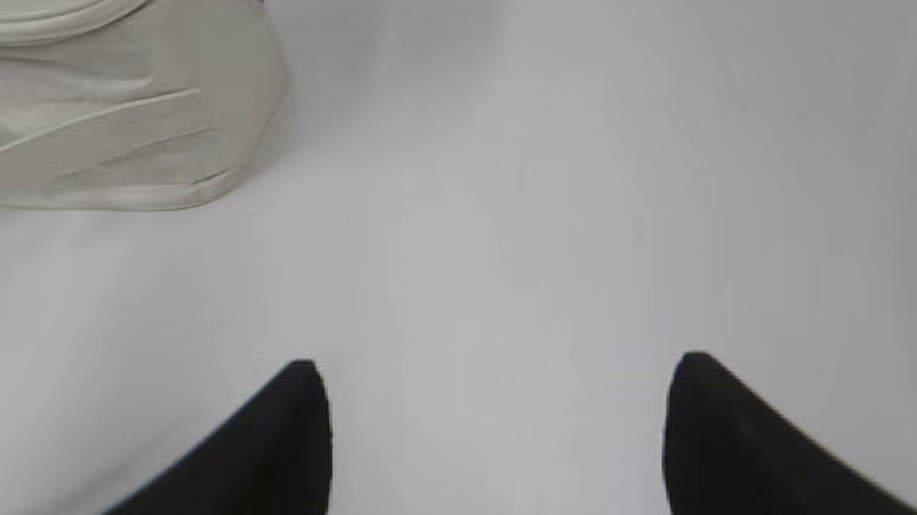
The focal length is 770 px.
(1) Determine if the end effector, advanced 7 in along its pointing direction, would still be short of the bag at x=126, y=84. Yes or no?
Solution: yes
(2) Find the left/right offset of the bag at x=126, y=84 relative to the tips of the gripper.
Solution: 16.2 cm left
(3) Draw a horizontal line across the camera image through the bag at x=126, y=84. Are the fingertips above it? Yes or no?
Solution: no
